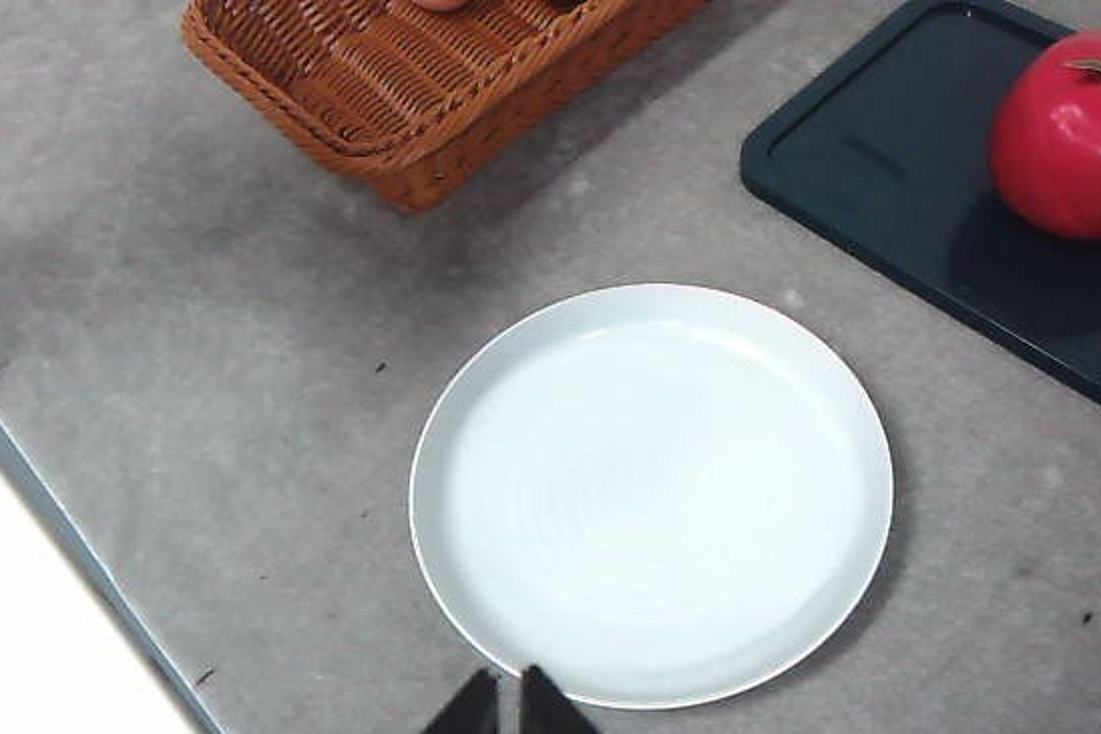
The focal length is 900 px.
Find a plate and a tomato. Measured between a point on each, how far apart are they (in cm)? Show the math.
Plate: at (649, 493), depth ≈ 36.6 cm
Tomato: at (1065, 137), depth ≈ 33.8 cm
Offset across the image ≈ 20.0 cm
Depth offset = 36.6 - 33.8 = 2.8 cm
Distance = √(offset across the image² + depth offset²) = √(20.0² + 2.8²) = 20.2 cm
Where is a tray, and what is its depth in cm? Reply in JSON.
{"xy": [889, 171], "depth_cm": 41.7}
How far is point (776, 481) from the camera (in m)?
0.357
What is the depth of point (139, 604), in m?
0.392
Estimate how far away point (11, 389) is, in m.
0.466
